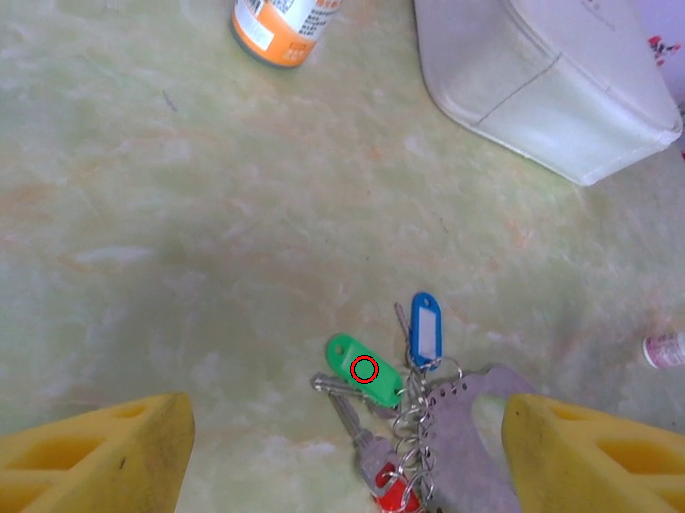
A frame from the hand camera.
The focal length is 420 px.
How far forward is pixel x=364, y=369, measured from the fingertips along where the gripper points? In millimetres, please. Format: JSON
{"value_mm": 93}
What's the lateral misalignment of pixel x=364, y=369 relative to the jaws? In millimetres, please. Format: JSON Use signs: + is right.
{"right_mm": 8}
